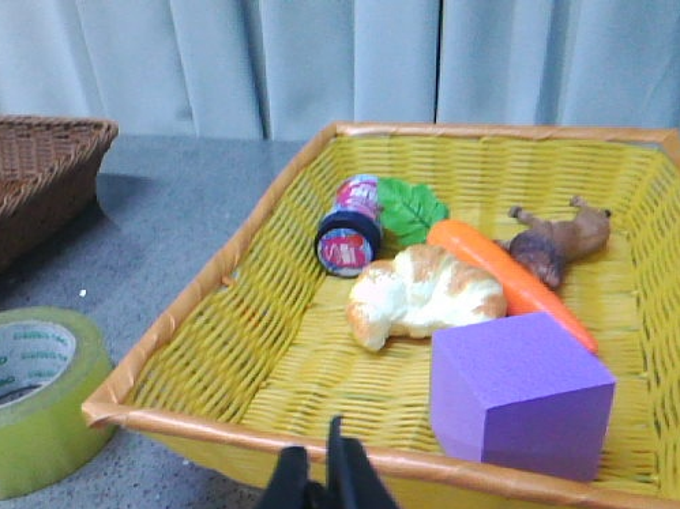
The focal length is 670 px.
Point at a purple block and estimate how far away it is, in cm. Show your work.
Location: (522, 398)
Endpoints: (431, 372), (611, 406)
Span in pixels = √((611 - 431)² + (406 - 372)²) = 183 px
Physical span ≈ 8.0 cm
Distance = focal length × physical span / span in pixels = 670 × 8.0 / 183 = 29.3 cm
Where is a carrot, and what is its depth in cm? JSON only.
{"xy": [528, 296], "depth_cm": 41.5}
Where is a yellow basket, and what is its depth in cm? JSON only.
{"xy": [240, 374], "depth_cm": 38.5}
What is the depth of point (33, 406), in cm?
34.0
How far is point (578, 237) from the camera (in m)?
0.476
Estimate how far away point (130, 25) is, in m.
0.745
